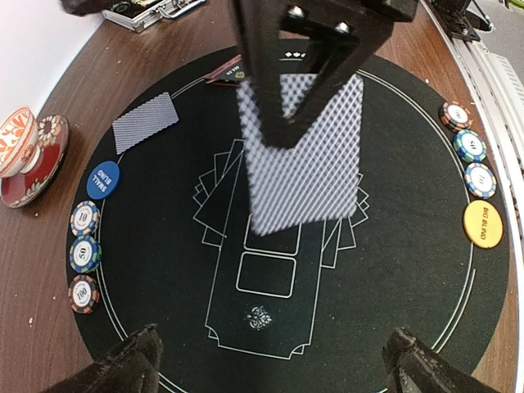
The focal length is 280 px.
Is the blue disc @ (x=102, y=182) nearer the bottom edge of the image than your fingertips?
No.

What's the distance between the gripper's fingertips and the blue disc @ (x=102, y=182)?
Looks like 273 millimeters.

